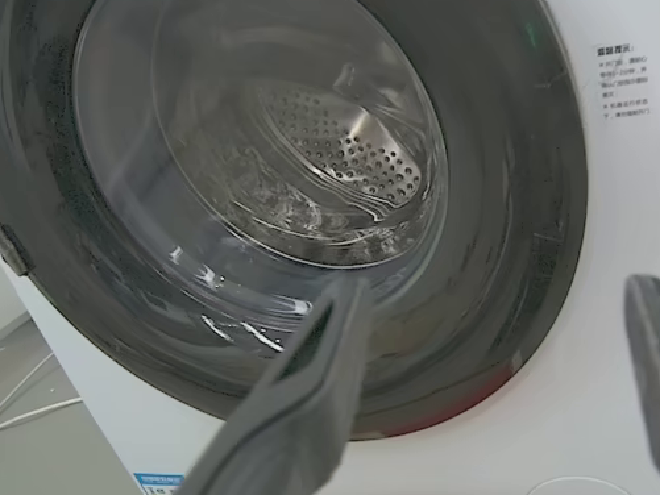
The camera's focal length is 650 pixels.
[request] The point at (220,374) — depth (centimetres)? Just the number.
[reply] 61.0
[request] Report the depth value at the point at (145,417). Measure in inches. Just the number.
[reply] 28.6
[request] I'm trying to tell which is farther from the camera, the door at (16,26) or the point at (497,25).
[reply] door at (16,26)
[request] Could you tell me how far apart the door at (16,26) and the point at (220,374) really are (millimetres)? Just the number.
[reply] 308
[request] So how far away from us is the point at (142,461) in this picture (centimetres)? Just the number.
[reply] 77.0
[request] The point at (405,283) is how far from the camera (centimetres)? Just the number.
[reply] 52.5
